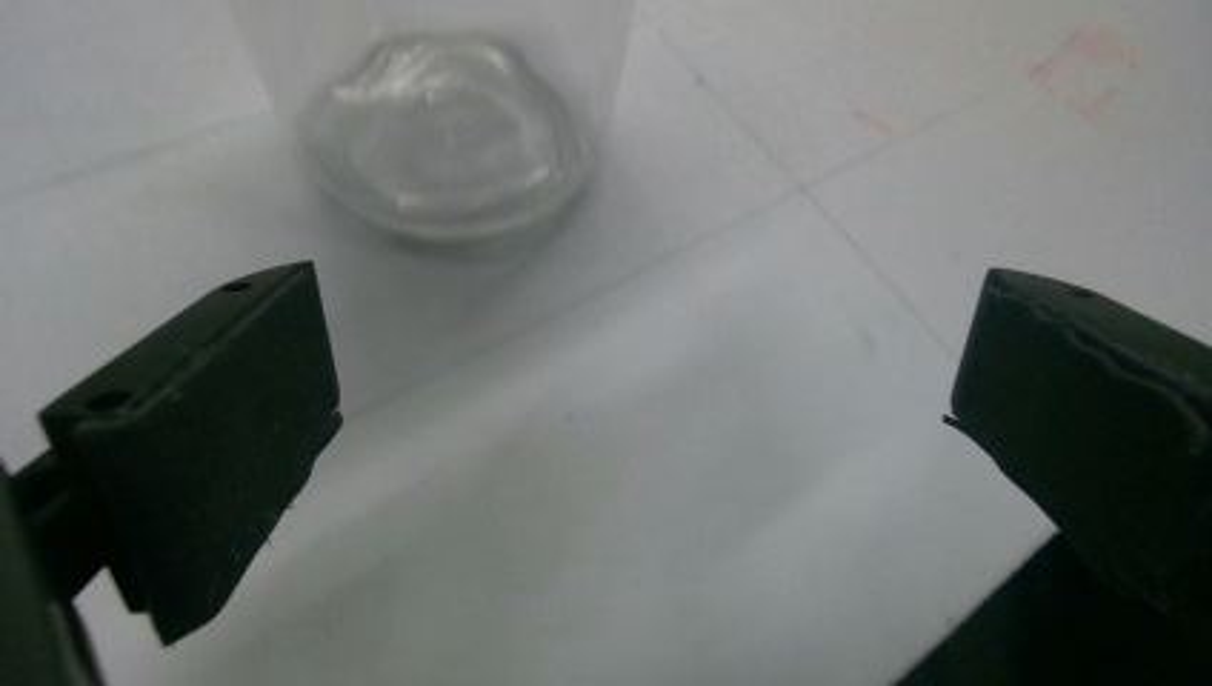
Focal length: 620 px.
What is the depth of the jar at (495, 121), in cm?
17.3
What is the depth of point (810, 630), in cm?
12.7
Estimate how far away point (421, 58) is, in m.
0.185
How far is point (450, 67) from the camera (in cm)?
18.5
